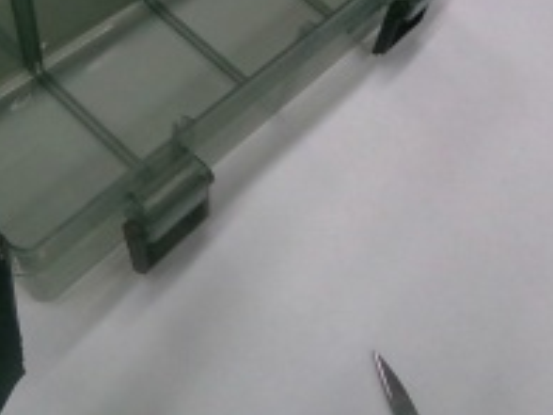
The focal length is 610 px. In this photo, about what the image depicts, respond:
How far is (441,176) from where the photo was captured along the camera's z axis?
0.214 m

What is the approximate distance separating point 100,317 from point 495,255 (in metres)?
0.128

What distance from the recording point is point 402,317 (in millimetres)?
188

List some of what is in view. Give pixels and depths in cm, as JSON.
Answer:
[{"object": "organizer box", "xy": [77, 57], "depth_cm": 19.7}]

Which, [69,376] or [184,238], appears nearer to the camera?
[69,376]

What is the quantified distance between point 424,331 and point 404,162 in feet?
0.194

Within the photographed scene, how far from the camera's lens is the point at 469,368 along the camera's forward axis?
0.187 m

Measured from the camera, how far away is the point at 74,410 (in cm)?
15.4

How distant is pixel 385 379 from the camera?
178mm

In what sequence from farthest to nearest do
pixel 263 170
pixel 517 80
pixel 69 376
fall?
pixel 517 80
pixel 263 170
pixel 69 376

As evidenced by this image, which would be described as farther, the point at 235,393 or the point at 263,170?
the point at 263,170

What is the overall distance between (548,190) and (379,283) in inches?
3.12

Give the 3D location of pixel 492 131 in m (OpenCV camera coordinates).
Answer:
(0.079, -0.028, 0.229)

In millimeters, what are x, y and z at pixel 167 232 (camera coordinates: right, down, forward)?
(-29, 7, 161)

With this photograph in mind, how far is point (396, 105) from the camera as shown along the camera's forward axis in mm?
223

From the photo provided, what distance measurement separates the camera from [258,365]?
0.171 m

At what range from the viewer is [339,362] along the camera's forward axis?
0.581 feet

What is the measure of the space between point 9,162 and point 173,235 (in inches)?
2.19
